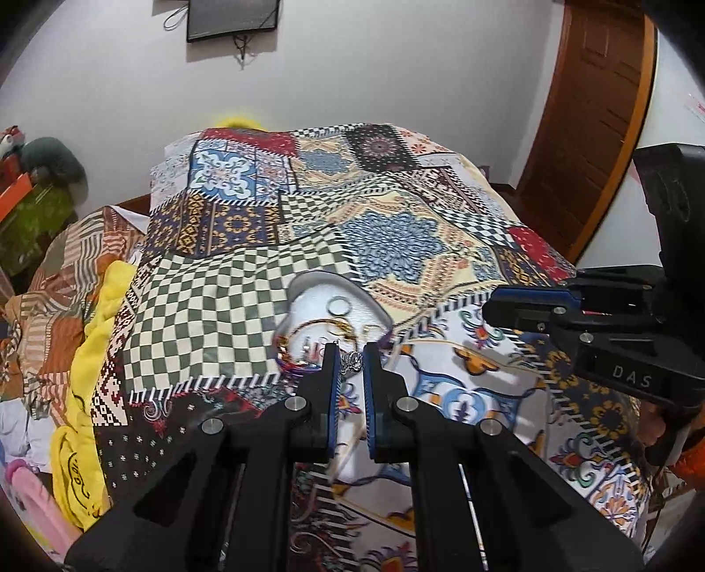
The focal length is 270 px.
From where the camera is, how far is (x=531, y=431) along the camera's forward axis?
5.62 inches

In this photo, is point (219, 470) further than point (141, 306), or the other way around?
point (141, 306)

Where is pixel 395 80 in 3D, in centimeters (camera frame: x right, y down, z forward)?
(21.9, -106.7, 111.6)

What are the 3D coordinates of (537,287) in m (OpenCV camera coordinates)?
(0.111, 0.003, 0.136)

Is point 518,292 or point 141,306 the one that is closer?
point 518,292

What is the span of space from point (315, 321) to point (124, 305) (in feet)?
0.908

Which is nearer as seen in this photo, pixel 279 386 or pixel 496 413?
pixel 496 413

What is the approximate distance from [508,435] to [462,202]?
56.7cm

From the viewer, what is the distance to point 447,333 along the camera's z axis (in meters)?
0.214

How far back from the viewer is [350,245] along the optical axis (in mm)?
311

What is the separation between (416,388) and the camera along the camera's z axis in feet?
0.627

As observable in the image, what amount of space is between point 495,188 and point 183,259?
90.42 inches

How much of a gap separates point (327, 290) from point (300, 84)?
123.4 centimetres

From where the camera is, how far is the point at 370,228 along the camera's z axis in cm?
34.2

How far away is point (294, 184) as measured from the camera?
1.610 feet

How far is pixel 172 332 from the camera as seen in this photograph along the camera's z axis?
0.212m

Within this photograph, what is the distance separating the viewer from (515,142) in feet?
5.312

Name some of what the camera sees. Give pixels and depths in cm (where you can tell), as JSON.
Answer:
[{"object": "small silver charm", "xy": [352, 361], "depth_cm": 21.1}, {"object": "silver ring", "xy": [338, 303]}]
